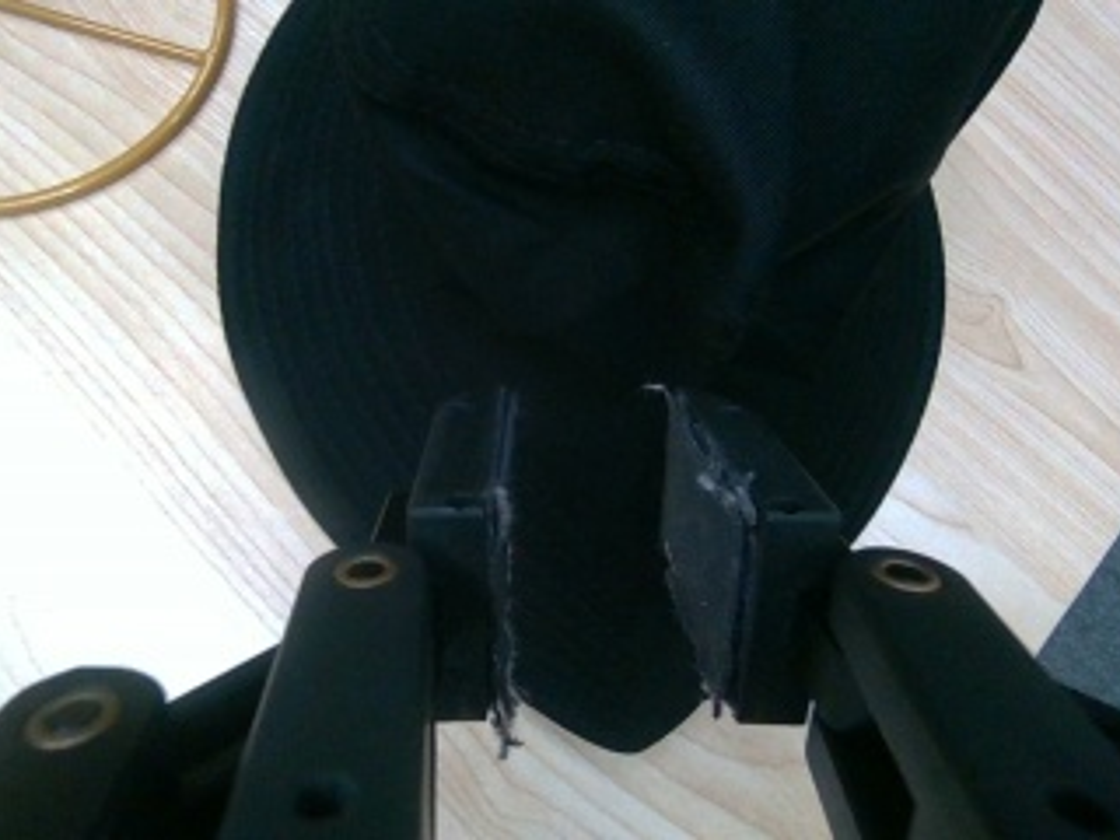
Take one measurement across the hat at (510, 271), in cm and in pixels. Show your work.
Real size ≈ 24.8 cm
Endpoints: (222, 271), (943, 271)
Size in the image = 943 − 222 = 721 px
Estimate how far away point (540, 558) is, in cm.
22.6
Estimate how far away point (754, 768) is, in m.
0.231
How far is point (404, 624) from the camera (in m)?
0.064
